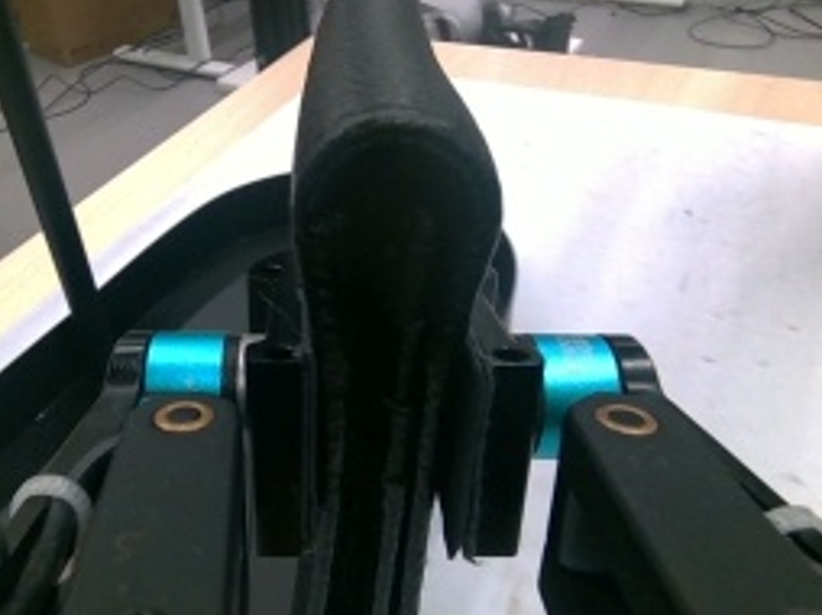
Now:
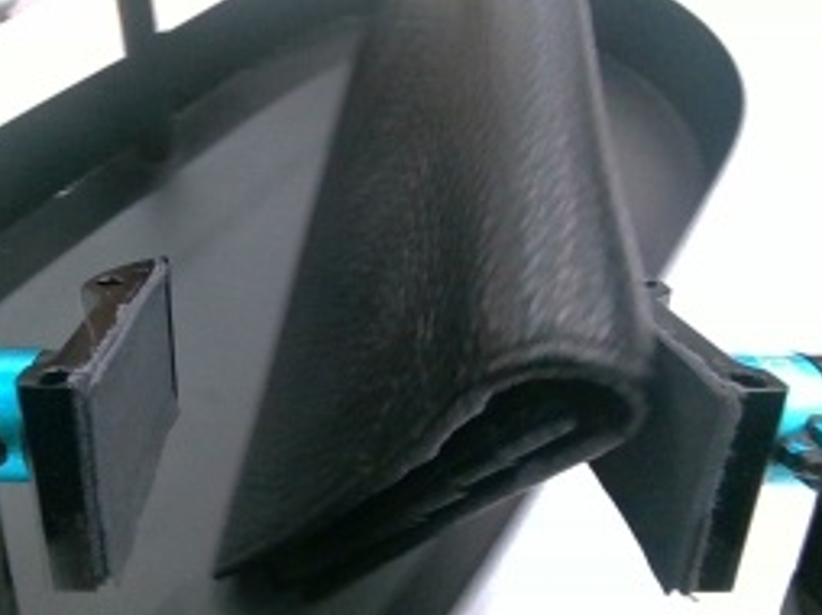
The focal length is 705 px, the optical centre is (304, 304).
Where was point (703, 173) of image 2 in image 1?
[504, 319]
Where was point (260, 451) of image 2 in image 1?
hidden
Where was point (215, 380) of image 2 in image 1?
hidden
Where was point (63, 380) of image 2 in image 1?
on the gripper
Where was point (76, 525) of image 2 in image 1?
on the gripper
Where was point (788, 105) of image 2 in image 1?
[566, 253]
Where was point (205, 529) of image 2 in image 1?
out of view
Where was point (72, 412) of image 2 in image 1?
on the gripper
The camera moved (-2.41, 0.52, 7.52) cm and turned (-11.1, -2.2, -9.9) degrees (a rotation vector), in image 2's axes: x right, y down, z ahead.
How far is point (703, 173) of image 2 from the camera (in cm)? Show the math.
Same point in image 1: (504, 319)
Lens distortion: small
Without the rotation = (504, 319) rotated by (11.1, 2.2, 9.9) degrees = (542, 219)
Disparity in x = 542 − 703 = -161 px
Pixels from centre = 542 − 304 = 238 px
Depth = (focal length × move right − pixels from centre × move ahead) / disparity = (705 × (-2.41) − 238 × 7.52) / (-161) = (-1699.05 − 1789.76) / (-161) = -3488.81 / (-161) = 21.7 cm
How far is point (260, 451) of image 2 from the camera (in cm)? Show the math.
Same point in image 1: hidden, so can't triangulate
Estimated depth ≈ 14.5 cm
